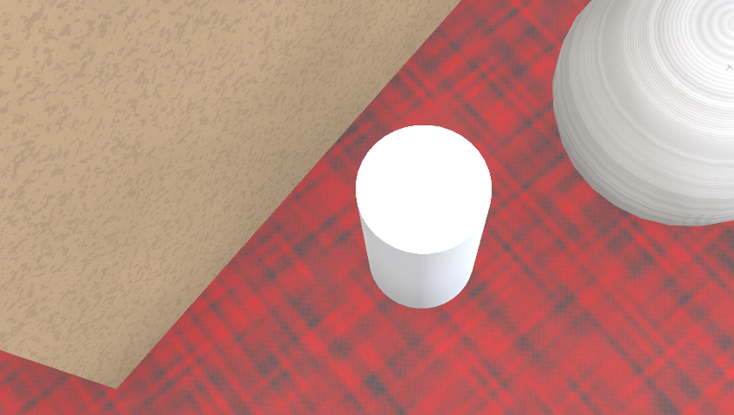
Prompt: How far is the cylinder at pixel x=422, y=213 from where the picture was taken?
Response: 8.0 in

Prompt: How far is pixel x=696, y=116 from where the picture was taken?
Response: 8.1 in

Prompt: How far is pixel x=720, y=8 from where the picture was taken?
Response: 8.1 in

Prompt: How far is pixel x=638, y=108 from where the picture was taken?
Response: 8.3 in

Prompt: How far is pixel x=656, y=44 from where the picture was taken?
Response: 8.2 in

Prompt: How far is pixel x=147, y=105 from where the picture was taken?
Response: 6.8 in

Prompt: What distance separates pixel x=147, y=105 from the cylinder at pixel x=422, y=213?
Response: 2.6 in

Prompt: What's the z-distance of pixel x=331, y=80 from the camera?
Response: 9.6 in

